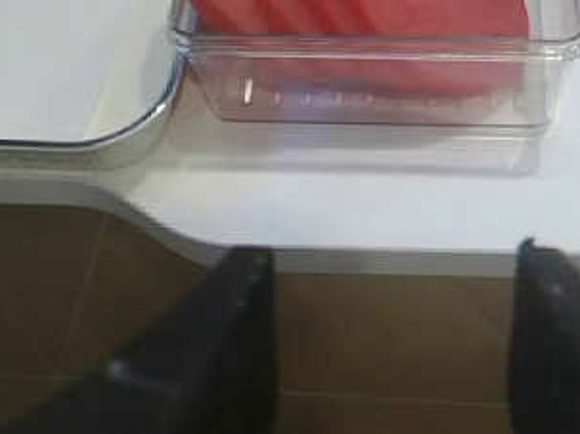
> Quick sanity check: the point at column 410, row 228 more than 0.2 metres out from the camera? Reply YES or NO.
YES
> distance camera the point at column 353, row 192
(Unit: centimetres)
Roughly 31.6 centimetres
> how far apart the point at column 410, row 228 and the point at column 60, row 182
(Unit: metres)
Roughly 0.117 metres
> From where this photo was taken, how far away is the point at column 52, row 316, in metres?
Roughly 1.245 metres
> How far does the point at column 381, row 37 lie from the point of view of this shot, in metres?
Roughly 0.287 metres
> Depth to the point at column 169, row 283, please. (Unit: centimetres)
Roughly 124.9 centimetres
